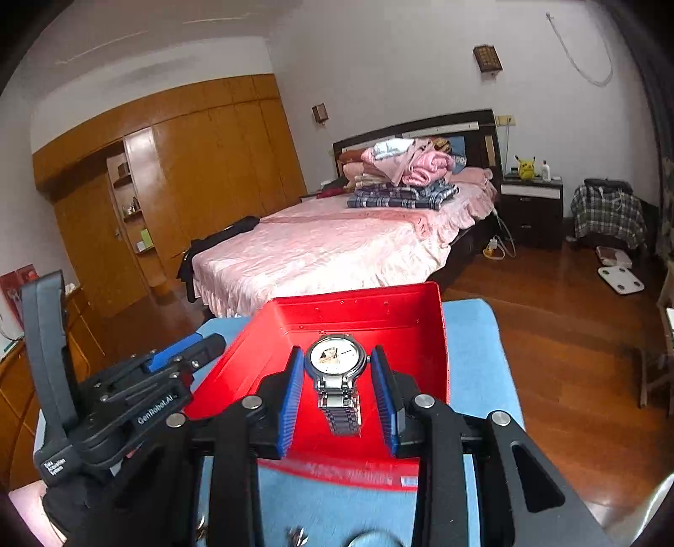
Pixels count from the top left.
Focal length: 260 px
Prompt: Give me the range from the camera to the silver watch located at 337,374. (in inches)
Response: 4.2 in

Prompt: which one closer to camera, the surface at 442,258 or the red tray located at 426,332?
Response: the red tray located at 426,332

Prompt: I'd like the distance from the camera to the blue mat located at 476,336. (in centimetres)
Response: 29.2 cm

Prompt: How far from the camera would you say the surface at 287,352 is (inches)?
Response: 14.6 in

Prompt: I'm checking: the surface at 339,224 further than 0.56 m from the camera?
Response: yes

